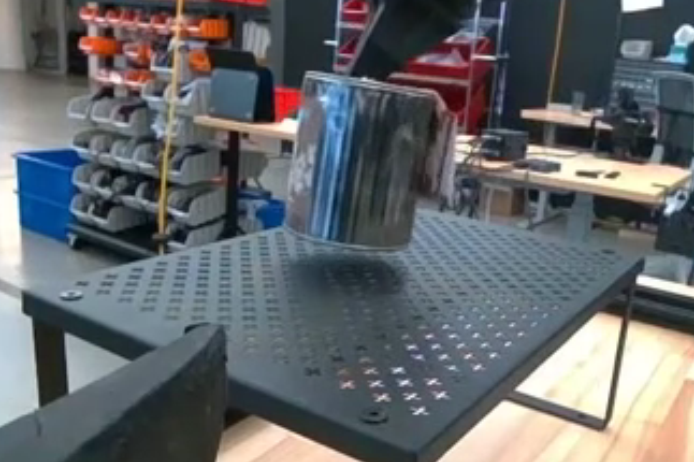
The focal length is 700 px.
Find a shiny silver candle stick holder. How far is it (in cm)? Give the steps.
Position in the image: (368, 160)
Endpoints: (359, 245), (386, 82)
Span in pixels = √((386 − 359)² + (245 − 82)²) = 165 px
Physical span ≈ 9.2 cm
Depth = focal length × physical span ÷ span in pixels = 700 × 9.2 ÷ 165 = 39.0 cm
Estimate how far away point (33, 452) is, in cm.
6.5
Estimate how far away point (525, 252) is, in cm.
47.4
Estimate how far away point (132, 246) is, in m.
3.184
